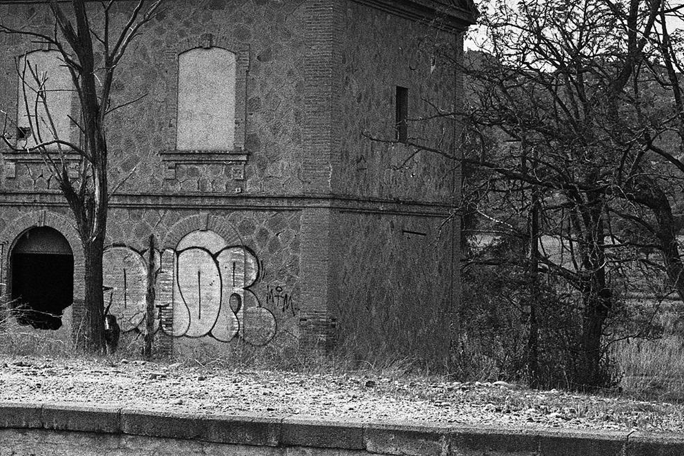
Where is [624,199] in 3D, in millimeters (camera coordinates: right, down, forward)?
(3529, -367, 17798)

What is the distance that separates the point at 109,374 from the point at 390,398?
12.1 feet

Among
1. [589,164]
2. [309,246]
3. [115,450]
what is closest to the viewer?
[115,450]

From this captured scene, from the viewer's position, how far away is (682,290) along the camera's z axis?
18.0m

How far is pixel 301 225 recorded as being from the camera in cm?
2199

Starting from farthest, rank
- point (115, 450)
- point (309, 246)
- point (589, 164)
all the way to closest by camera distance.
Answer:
point (309, 246) → point (589, 164) → point (115, 450)

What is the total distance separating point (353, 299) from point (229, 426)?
12.3 meters

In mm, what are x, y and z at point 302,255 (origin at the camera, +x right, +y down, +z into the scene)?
(-621, 434, 21923)

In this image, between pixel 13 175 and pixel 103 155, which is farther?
pixel 13 175

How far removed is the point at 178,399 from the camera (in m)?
13.2

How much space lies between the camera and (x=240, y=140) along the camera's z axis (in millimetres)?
22382

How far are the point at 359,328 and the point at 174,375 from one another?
7304 mm

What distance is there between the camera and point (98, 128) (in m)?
20.3

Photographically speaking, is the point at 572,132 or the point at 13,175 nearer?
the point at 572,132

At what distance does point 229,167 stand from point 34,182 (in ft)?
11.9

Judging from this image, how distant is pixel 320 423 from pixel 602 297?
939 centimetres

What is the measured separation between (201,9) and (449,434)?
14.0 m

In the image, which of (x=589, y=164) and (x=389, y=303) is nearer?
(x=589, y=164)

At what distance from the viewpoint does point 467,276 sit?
26.5m

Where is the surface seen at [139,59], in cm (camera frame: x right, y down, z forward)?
(-338, -281, 2311)

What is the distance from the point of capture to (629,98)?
17.6 meters

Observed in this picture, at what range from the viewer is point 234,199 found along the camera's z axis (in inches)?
882

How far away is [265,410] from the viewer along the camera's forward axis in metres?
12.1
